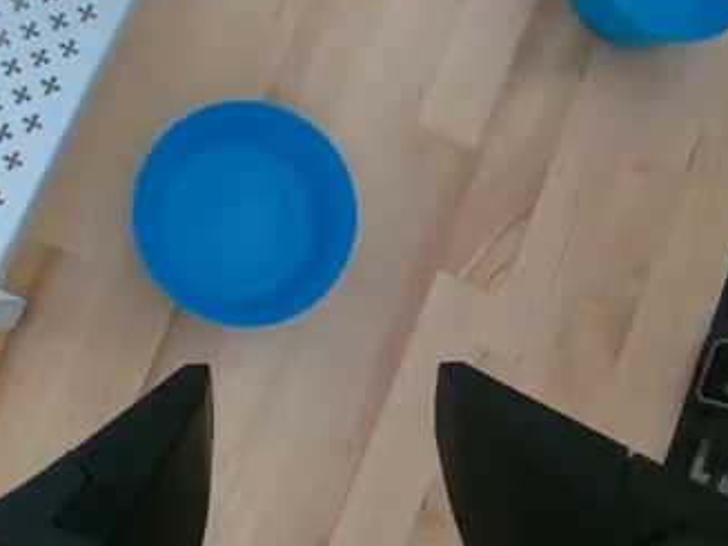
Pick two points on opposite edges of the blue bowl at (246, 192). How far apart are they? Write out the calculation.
Physical size ~ 12.1 cm
Edges: (246, 103), (246, 326)
Size in pixels = 326 - 103 = 223 px
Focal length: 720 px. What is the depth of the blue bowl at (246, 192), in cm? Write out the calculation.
Distance from the camera = focal length * physical size / size in pixels = 720 * 12.1 / 223 = 39.1 cm
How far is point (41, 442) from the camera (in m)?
0.401
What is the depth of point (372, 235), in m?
0.442
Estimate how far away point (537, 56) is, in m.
0.467
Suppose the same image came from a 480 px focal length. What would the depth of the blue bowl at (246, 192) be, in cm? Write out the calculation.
Distance from the camera = focal length * physical size / size in pixels = 480 * 12.1 / 223 = 26.0 cm
